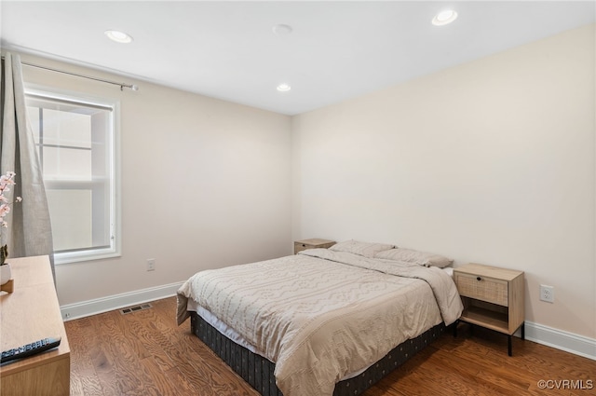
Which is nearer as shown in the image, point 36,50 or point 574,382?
point 574,382

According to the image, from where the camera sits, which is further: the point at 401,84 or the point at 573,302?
the point at 401,84

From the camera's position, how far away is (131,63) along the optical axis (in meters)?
2.83

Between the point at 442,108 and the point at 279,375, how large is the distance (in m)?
2.87

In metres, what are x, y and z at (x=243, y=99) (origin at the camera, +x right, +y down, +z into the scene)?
(-0.73, -1.32, 3.90)

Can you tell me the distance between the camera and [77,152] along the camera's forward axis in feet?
9.90

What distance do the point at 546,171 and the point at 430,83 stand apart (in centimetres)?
138

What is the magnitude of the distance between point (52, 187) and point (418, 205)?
12.3 ft

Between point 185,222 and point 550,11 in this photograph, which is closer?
point 550,11

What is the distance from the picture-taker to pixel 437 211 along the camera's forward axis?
120 inches

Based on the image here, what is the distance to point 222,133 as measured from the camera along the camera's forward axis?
396 centimetres

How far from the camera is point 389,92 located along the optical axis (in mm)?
3457

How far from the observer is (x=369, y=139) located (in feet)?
12.1

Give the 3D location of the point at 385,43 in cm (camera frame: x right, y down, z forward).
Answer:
(73, -130, 246)

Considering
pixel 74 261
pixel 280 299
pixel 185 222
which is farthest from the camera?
pixel 185 222

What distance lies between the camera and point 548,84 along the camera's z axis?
238 cm

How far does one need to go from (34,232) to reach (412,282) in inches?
128

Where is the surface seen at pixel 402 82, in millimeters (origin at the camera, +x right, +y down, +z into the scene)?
(1190, -1311, 3311)

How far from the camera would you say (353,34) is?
2.31 meters

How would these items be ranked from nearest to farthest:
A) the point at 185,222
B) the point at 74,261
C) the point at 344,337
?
the point at 344,337 < the point at 74,261 < the point at 185,222

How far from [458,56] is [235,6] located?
80.5 inches

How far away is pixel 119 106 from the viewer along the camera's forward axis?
123 inches

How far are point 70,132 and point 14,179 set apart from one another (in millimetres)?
677
